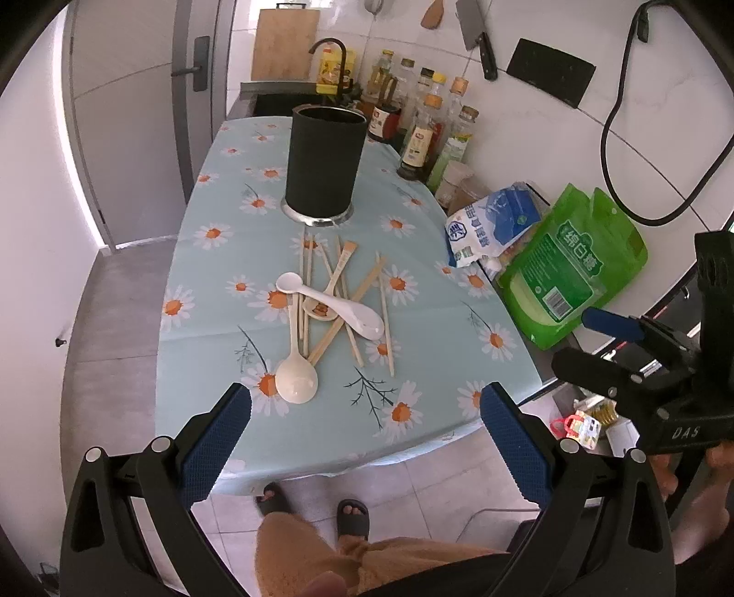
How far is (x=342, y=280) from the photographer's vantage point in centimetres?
35.9

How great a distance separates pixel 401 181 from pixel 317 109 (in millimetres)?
259

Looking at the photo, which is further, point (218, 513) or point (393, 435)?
point (218, 513)

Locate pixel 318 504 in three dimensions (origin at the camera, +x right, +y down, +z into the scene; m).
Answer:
(-0.191, 0.738, 0.867)

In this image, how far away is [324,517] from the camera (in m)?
0.84

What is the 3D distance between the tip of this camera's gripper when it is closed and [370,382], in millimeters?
164

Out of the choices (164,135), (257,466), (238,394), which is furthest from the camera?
(164,135)

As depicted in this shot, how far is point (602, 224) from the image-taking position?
10.09 inches

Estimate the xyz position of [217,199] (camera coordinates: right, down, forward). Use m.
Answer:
(-0.256, -0.181, 0.407)

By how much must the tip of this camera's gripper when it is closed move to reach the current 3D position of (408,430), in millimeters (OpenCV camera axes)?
(41, 89, 134)

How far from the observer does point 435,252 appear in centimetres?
43.8

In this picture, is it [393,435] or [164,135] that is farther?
[164,135]

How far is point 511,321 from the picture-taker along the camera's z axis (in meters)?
0.39

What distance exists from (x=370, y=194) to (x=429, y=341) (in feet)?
1.01

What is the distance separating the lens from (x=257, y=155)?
1.699ft

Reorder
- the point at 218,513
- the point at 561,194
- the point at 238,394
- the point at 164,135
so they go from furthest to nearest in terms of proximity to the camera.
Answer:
the point at 164,135, the point at 218,513, the point at 561,194, the point at 238,394

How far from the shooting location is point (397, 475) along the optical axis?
1.00 metres

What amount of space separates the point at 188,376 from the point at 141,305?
1362 millimetres

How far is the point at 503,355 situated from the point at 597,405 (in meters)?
1.54

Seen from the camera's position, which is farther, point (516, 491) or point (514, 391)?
point (516, 491)

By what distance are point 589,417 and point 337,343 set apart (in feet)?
5.47

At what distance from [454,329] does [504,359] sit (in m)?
0.08

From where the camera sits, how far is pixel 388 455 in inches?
10.34

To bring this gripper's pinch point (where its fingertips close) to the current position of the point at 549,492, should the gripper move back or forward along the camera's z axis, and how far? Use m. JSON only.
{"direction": "back", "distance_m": 0.079}

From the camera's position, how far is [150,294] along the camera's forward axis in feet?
3.91

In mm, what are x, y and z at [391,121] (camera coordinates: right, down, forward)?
(58, -489, 629)

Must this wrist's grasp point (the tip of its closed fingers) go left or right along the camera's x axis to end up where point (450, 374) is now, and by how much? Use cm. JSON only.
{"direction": "right", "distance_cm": 9.5}
